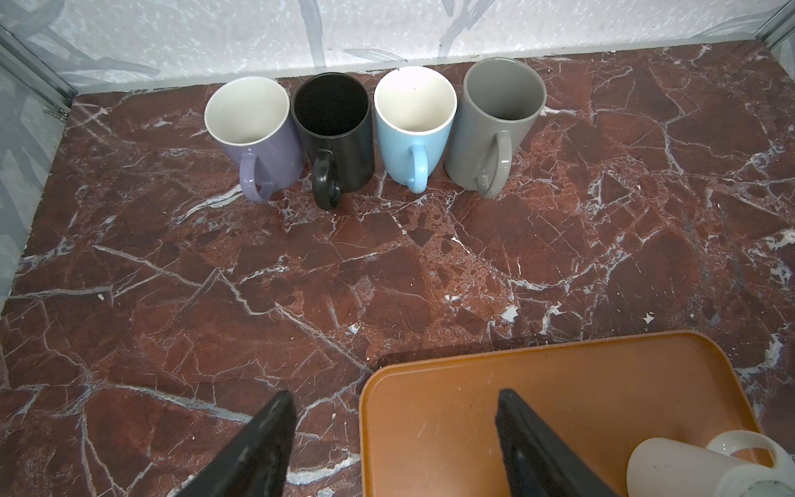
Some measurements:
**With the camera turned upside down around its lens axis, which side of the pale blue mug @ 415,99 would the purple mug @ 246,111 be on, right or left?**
right

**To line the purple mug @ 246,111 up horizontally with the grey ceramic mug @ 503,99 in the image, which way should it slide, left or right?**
right

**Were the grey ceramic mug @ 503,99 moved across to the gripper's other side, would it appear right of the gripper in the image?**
no

